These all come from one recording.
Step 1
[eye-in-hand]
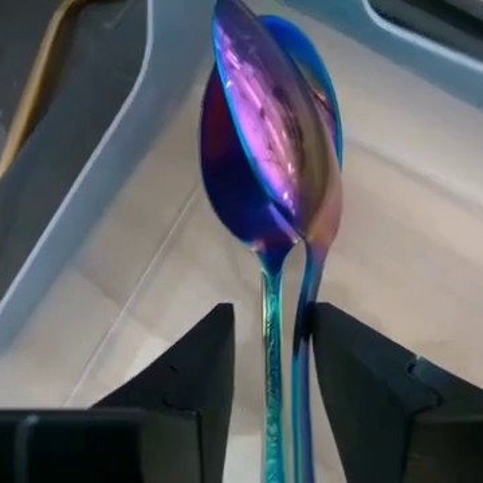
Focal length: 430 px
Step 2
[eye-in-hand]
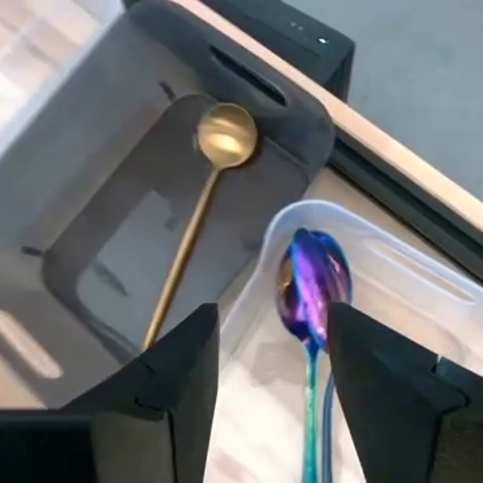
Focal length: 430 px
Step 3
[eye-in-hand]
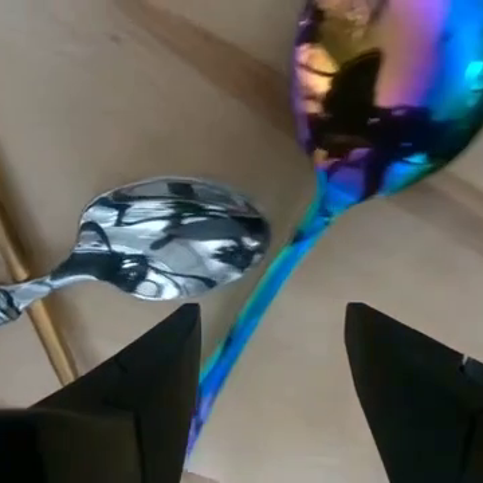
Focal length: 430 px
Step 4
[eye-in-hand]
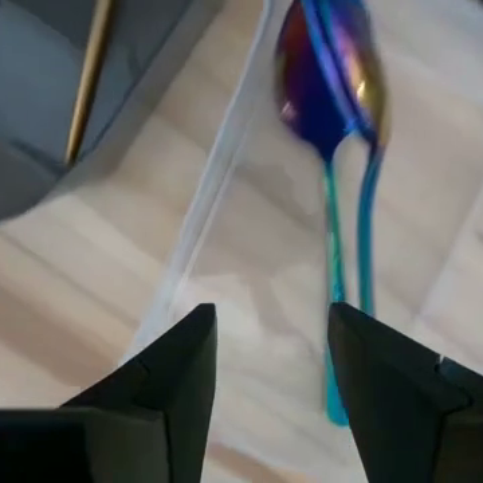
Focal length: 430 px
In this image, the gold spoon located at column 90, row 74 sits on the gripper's left.
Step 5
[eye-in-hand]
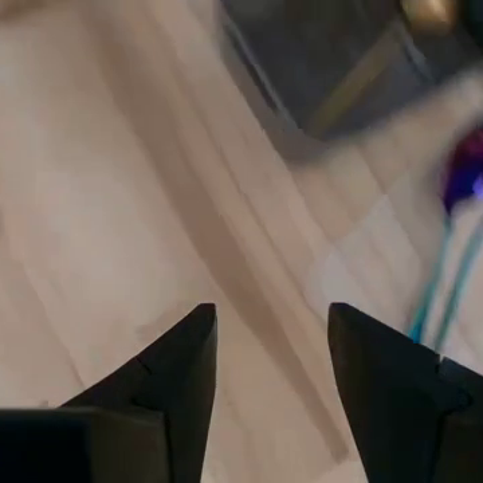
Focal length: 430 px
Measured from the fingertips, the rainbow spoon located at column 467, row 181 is 26 centimetres away.
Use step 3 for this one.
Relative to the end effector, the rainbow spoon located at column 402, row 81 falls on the right.
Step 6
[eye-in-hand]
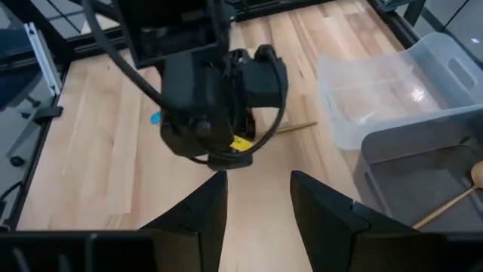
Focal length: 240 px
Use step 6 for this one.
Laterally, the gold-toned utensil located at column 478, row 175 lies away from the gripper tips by 30 centimetres to the right.
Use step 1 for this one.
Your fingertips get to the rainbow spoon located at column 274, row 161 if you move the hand 0 centimetres to the left, 4 centimetres up and 1 centimetre forward.
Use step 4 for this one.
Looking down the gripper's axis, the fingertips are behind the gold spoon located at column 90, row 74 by 13 centimetres.
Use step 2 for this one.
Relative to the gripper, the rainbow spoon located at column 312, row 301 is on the right.
